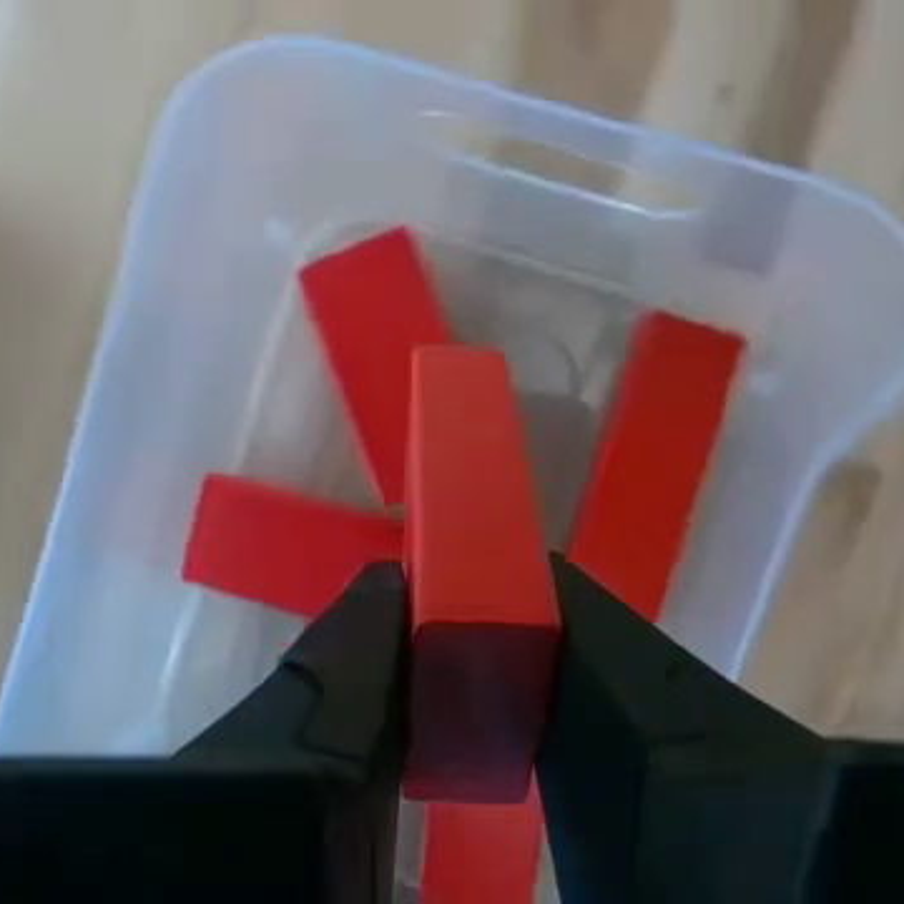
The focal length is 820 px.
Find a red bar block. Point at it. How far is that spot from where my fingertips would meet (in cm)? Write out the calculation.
Where the fingertips would meet: pixel (465, 601), depth ≈ 11.0 cm
Red bar block: pixel (475, 551), depth ≈ 8.8 cm
Forward = object depth - fingertip depth = 8.8 - 11.0 = -2.2 cm
Right of the fingertips ≈ -0.1 cm
Down from the fingertips ≈ -0.9 cm
Total distance = √(forward² + right² + down²) = √((-2.2)² + (-0.1)² + (-0.9)²) = 2.4 cm
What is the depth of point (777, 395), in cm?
20.8
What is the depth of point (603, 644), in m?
0.08
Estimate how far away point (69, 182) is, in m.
0.23
